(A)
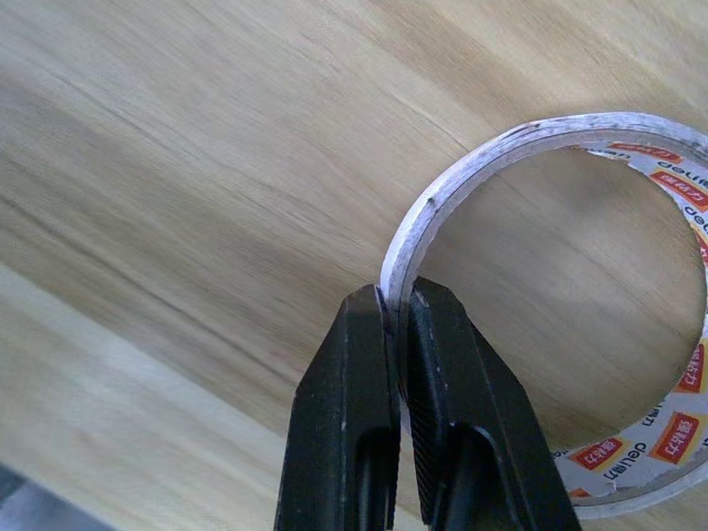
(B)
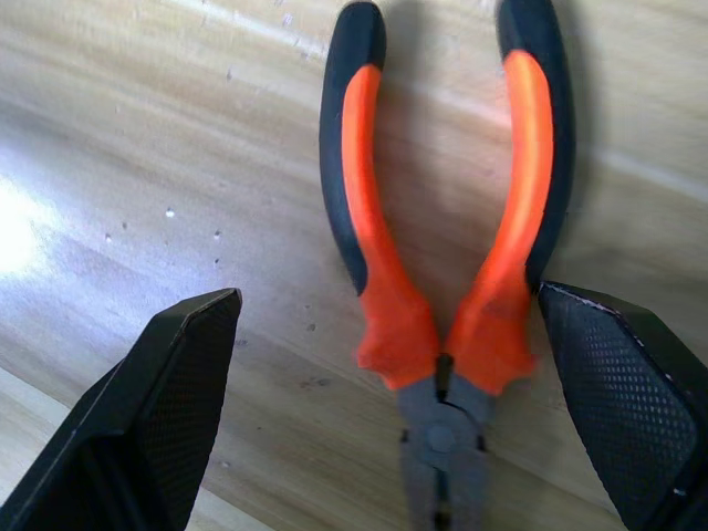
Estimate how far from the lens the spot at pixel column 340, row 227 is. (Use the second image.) 11 cm
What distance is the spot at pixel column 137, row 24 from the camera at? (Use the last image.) 12 cm
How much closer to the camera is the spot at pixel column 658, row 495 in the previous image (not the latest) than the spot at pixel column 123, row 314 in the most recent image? 4 cm
